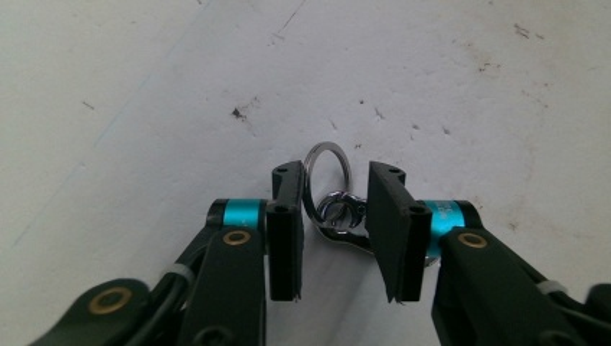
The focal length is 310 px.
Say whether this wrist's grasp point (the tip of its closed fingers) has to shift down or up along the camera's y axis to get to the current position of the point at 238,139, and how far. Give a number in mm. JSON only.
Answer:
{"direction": "up", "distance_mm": 21}

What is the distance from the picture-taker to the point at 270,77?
0.134 metres

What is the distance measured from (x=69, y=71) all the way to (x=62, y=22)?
0.95 inches

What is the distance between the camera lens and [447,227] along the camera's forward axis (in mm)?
75

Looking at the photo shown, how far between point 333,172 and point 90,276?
9.4cm

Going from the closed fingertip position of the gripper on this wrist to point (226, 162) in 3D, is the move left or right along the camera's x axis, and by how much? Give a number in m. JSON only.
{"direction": "left", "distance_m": 0.040}

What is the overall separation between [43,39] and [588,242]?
24.1 centimetres

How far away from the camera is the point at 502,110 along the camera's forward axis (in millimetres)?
142

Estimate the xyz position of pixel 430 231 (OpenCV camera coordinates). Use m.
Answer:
(0.028, 0.013, 0.071)

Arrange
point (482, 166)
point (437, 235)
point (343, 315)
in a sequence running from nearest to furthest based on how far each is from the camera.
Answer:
point (437, 235), point (343, 315), point (482, 166)

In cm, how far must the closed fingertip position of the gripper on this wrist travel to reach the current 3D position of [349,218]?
1.2

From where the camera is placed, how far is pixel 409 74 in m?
0.142

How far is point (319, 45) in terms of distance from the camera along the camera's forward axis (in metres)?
0.141

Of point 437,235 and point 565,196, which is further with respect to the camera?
point 565,196

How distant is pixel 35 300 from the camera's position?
0.103 metres

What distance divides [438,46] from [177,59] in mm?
119

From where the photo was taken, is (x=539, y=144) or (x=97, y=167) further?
(x=539, y=144)

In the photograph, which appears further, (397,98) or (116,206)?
(397,98)

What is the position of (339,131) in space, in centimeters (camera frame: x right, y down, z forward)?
(1.4, -1.7, 13.1)

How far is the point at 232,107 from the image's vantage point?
12.9 cm

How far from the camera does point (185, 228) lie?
114 mm

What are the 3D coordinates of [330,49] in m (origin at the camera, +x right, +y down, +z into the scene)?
(0.011, -0.056, 0.141)

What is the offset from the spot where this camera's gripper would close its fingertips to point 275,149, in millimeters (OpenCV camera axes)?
(-21, -17, 12)

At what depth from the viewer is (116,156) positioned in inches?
4.65

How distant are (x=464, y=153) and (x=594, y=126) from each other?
0.069m

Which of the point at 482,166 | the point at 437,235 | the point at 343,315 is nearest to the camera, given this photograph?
the point at 437,235

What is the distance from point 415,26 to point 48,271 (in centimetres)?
18.0
